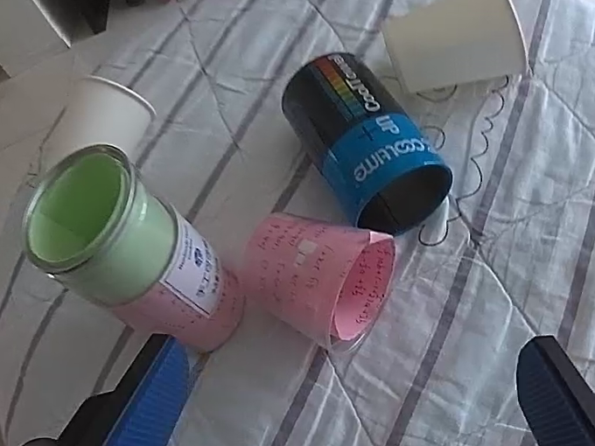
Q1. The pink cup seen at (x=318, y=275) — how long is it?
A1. Around 83 mm.

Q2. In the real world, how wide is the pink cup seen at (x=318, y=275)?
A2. Around 59 mm.

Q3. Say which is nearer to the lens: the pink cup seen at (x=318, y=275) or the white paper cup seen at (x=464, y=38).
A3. The pink cup.

